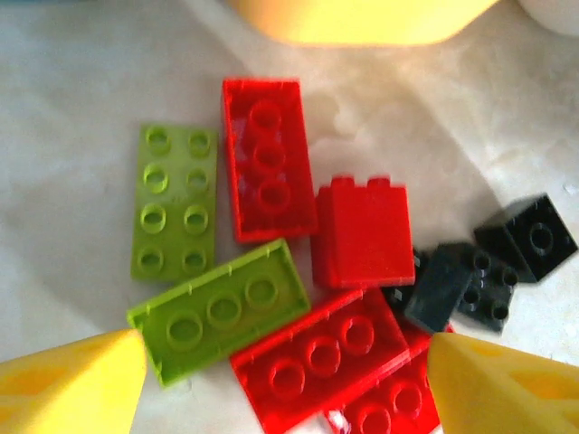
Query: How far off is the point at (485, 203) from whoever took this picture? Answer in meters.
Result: 0.187 m
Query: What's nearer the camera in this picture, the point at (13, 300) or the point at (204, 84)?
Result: the point at (13, 300)
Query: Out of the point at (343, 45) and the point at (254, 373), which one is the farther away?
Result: the point at (343, 45)
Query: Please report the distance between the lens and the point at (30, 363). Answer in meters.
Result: 0.072 m
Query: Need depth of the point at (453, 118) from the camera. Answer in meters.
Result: 0.191 m
